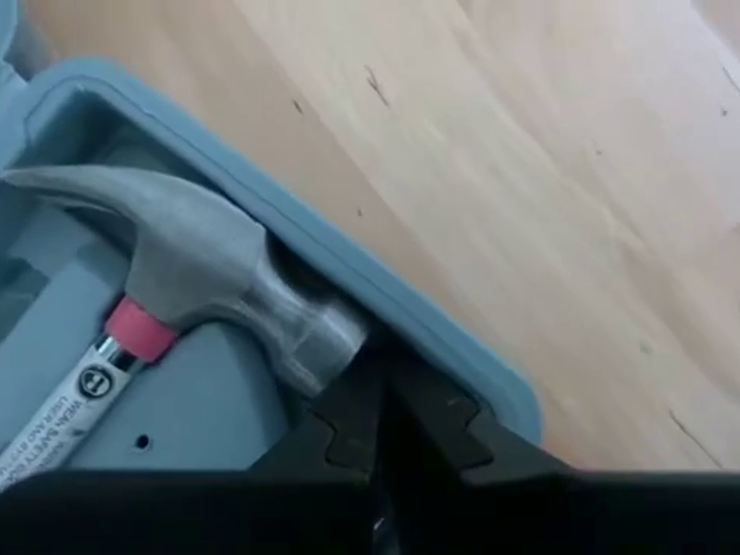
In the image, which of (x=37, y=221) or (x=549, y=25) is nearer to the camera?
(x=37, y=221)

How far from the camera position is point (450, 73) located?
0.12 metres

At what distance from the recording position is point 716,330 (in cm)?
12.1

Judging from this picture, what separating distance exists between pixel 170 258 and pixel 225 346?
0.074ft

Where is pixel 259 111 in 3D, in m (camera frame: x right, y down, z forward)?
(-0.028, -0.042, 0.124)

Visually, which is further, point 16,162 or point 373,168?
point 373,168

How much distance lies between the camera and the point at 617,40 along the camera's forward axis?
127mm

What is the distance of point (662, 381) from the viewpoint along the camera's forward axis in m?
0.12

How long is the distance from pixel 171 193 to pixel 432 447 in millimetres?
66

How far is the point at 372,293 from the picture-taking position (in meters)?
0.09

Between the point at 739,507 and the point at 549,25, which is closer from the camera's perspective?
the point at 739,507

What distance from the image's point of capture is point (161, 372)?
10.4cm

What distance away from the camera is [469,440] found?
0.217ft

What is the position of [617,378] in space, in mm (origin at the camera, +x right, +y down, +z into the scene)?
(56, 23, 119)

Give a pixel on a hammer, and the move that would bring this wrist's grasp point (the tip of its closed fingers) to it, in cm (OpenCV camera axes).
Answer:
[193, 278], offset (-3.5, -1.9, -1.5)

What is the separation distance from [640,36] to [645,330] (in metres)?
0.07

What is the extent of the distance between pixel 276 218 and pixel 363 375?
0.110 feet

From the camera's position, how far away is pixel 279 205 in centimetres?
9.5
